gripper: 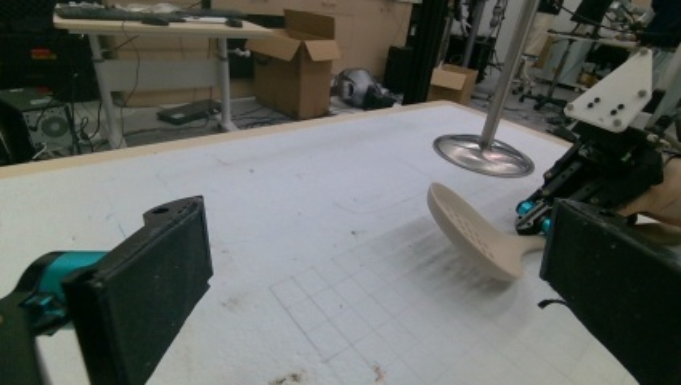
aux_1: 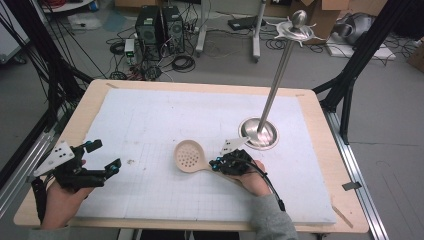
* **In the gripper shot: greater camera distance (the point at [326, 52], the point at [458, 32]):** the point at [458, 32]
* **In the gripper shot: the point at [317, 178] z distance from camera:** 41.3 cm
